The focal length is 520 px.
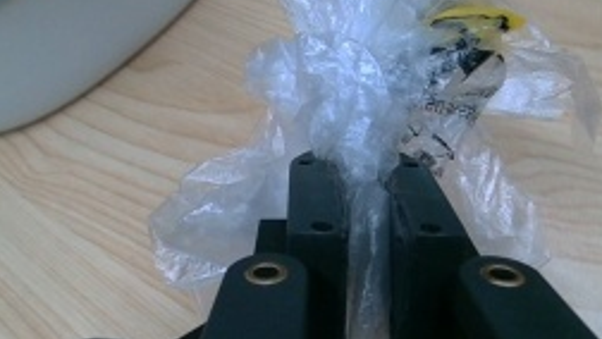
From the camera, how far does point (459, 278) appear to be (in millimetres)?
72

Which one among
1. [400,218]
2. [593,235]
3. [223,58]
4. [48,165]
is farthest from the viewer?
[223,58]

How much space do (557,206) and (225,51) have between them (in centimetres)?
15.1

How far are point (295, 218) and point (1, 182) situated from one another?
0.170 m

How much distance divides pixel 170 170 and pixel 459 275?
148mm

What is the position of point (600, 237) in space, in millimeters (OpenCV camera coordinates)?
(98, 22, 166)

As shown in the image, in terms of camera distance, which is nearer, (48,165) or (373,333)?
(373,333)

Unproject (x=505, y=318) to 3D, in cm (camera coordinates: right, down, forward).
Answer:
(2.5, 1.8, 6.3)

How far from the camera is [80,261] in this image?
7.15 inches

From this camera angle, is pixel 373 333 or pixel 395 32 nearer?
pixel 373 333

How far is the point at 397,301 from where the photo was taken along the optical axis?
83mm

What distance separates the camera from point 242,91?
22.0 cm

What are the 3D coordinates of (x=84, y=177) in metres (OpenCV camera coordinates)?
(-0.084, 0.003, 0.203)

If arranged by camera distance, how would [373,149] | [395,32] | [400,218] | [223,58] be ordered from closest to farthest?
[400,218] → [373,149] → [395,32] → [223,58]

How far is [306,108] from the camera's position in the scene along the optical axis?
0.126 meters

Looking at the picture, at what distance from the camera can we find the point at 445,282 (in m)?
0.077

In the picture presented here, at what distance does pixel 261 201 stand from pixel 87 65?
135 millimetres

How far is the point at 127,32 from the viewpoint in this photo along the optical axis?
0.227 m

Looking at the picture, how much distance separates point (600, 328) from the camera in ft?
0.493

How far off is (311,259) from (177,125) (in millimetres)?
147

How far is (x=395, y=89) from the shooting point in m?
0.121

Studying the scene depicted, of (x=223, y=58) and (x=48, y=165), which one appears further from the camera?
(x=223, y=58)

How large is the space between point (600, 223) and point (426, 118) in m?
0.090
